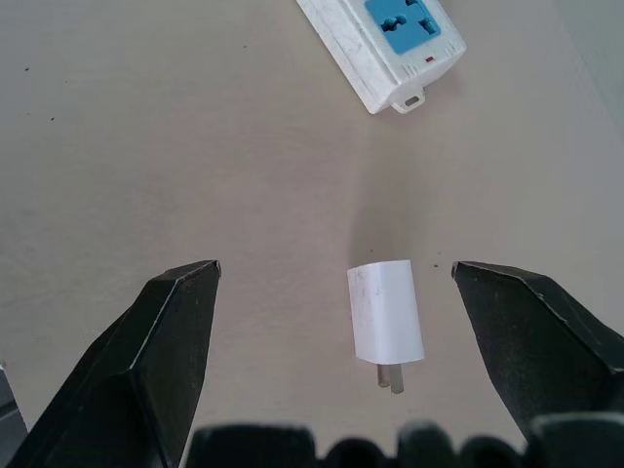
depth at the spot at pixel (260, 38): 235 mm
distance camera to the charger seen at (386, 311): 189 mm
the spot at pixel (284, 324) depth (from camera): 211 mm
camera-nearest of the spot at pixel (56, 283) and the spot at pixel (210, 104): the spot at pixel (56, 283)
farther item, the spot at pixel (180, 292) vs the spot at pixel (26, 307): the spot at pixel (26, 307)
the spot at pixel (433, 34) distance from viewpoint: 214 mm
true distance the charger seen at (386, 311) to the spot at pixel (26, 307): 174 mm
